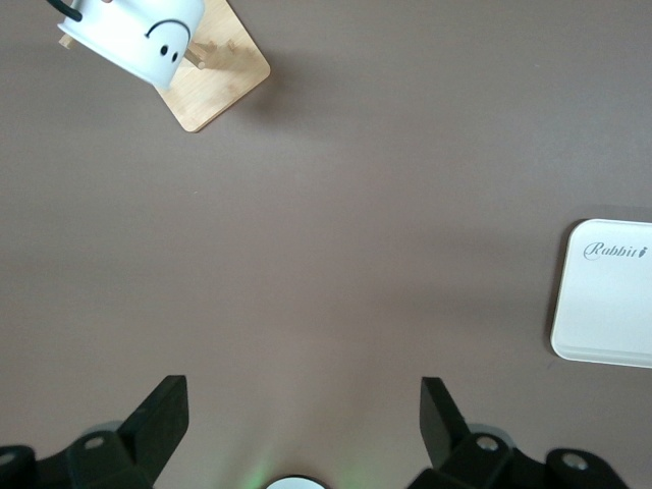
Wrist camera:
The point at <408, 408> and the point at <320, 34>: which of them is farther from the lens? Reply in plain English.
The point at <408, 408> is further away.
Next, the distance between the point at <408, 408> and the point at <553, 472>. (in centimetres) Reply in plain English.
Looks like 60.8 cm.
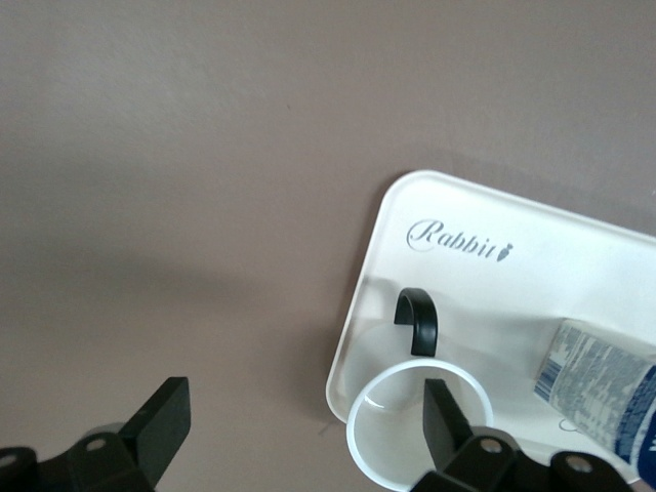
Next, the distance between the point at <162, 73> and the point at <255, 458>. (in centimetres) Reply in plain English.
Looks like 32.8 cm.
